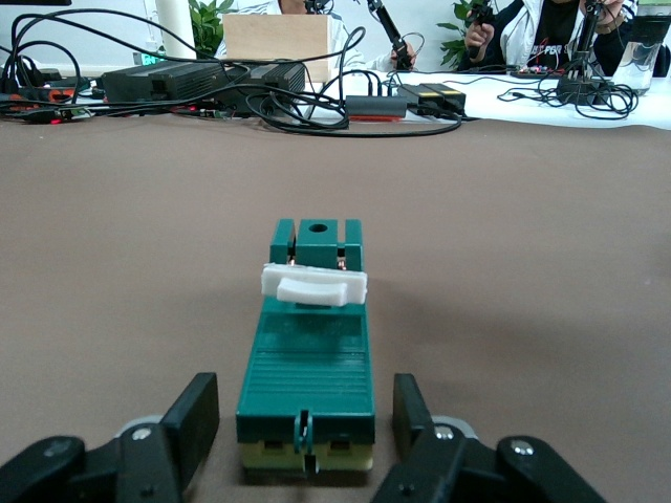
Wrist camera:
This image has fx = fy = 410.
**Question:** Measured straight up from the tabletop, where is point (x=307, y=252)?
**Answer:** approx. 4.5 centimetres

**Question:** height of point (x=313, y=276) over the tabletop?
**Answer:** approx. 5.3 centimetres

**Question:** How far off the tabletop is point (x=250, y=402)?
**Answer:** approx. 2.9 centimetres

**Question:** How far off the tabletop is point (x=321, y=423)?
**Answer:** approx. 2.7 centimetres

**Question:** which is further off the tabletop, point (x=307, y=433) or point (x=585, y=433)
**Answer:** point (x=307, y=433)

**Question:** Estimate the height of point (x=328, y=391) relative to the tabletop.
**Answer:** approx. 3.0 centimetres

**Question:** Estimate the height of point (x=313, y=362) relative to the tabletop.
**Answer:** approx. 3.0 centimetres

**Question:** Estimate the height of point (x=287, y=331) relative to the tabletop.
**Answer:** approx. 3.0 centimetres

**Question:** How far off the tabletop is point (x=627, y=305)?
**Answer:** approx. 0.0 centimetres

